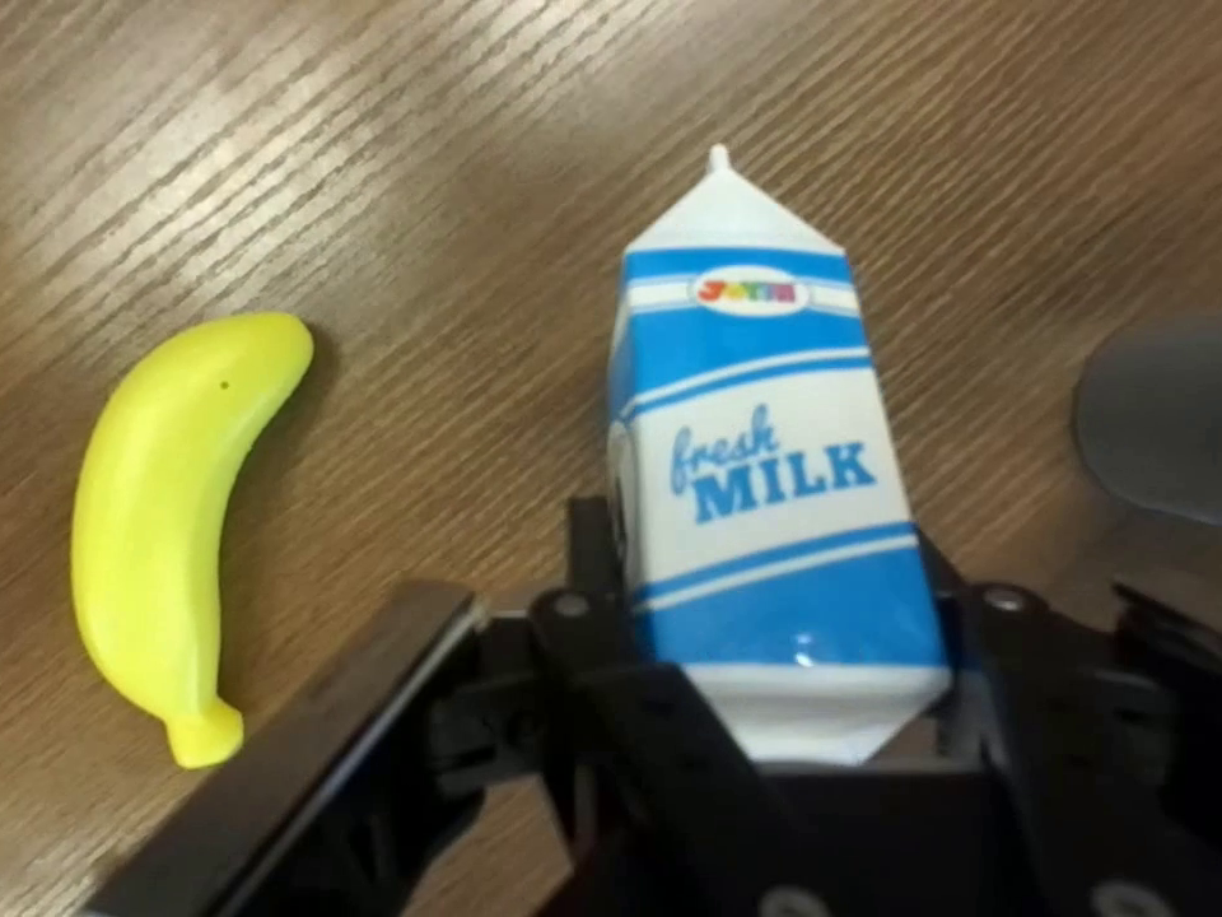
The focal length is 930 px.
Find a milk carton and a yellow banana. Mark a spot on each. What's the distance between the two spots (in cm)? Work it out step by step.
Milk carton: at (774, 575), depth ≈ 12.9 cm
Yellow banana: at (197, 399), depth ≈ 18.9 cm
Gap in the image plane ≈ 10.8 cm
Depth gap = 18.9 − 12.9 = 6.0 cm
Distance = √(gap in the image plane² + depth gap²) = √(10.8² + 6.0²) = 12.4 cm
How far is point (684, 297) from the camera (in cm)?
15.3
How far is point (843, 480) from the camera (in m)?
0.136
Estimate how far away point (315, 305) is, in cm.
21.2
